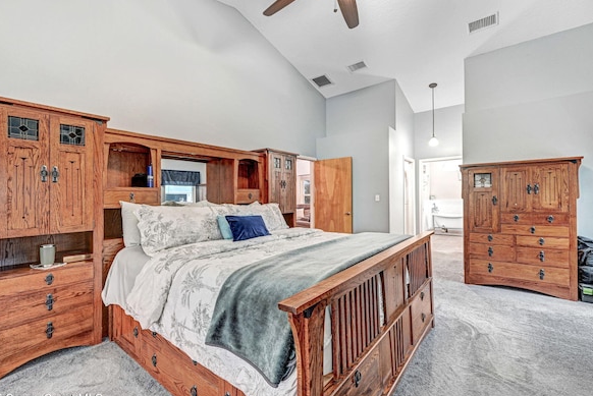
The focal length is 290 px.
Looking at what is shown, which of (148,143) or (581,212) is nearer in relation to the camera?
(148,143)

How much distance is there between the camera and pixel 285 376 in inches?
42.5

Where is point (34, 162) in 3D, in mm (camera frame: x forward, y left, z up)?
(1998, 1875, 253)

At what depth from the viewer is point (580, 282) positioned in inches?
131

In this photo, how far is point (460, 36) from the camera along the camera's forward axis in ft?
13.1

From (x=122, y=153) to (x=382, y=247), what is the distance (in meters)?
2.68

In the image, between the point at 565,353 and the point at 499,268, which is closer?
the point at 565,353

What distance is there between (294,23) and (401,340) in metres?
4.11

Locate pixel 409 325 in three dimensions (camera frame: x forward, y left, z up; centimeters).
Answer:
(202, -79, -90)

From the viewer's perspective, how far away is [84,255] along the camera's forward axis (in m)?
2.30

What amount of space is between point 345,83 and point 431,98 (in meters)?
1.96

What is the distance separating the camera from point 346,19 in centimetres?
273

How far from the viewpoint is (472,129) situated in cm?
451

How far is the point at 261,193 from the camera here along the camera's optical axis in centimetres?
397

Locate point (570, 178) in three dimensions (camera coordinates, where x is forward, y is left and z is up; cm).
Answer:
(335, -314, 22)

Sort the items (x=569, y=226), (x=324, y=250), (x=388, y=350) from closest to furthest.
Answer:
(x=388, y=350) → (x=324, y=250) → (x=569, y=226)

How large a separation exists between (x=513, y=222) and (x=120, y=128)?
15.4 feet

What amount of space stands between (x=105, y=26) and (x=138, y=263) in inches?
92.8

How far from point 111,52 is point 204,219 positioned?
1944 millimetres

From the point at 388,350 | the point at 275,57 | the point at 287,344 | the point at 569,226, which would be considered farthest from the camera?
the point at 275,57

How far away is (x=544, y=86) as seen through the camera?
4.03m

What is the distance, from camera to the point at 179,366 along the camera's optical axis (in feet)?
5.44

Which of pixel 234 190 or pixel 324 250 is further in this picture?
pixel 234 190
